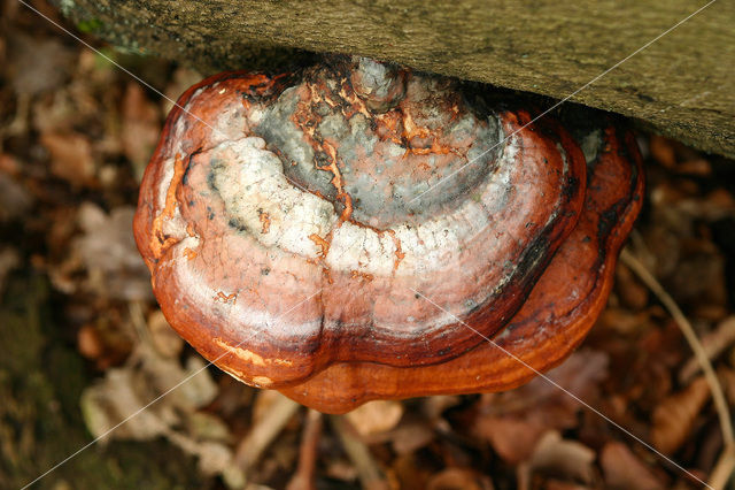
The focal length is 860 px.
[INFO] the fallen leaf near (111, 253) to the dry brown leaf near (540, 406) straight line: 216 mm
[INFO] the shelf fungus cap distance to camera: 252 mm
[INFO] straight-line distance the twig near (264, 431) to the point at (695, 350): 195 mm
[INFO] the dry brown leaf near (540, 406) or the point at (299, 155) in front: the point at (299, 155)
